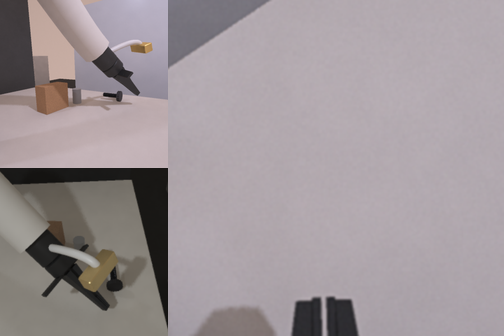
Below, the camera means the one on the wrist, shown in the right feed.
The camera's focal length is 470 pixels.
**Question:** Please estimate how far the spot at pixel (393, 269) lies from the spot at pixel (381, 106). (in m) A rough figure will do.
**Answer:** 0.06 meters

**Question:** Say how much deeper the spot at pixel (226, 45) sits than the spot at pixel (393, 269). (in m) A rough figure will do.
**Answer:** 0.03 meters

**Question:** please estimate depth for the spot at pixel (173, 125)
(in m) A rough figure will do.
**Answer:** 0.19 meters

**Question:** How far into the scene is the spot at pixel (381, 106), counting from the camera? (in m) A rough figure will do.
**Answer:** 0.19 meters

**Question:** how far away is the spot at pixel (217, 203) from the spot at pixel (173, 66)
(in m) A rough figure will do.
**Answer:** 0.07 meters

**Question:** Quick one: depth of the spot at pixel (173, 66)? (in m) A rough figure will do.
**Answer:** 0.20 meters

